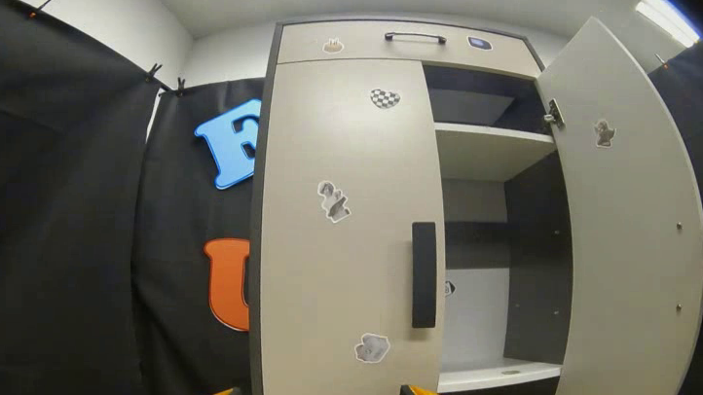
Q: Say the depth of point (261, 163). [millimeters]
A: About 411 mm.
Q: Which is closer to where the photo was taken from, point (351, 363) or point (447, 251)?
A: Going with point (351, 363).
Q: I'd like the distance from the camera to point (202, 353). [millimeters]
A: 723 mm, roughly.
